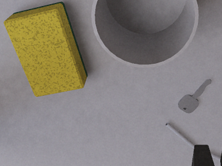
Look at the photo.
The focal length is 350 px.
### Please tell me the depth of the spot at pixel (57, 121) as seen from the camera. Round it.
The distance between the lens and the spot at pixel (57, 121) is 18 inches.

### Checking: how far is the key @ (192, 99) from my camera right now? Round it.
The camera is separated from the key @ (192, 99) by 17 inches.

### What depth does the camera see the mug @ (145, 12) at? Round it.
The distance between the lens and the mug @ (145, 12) is 15 inches.

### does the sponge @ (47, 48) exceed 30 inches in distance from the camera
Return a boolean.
False

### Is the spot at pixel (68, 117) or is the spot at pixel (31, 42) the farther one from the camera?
Of the pair the spot at pixel (68, 117) and the spot at pixel (31, 42), the one farther out is the spot at pixel (68, 117).

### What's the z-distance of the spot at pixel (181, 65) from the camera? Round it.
The distance from the camera to the spot at pixel (181, 65) comes out to 16 inches.

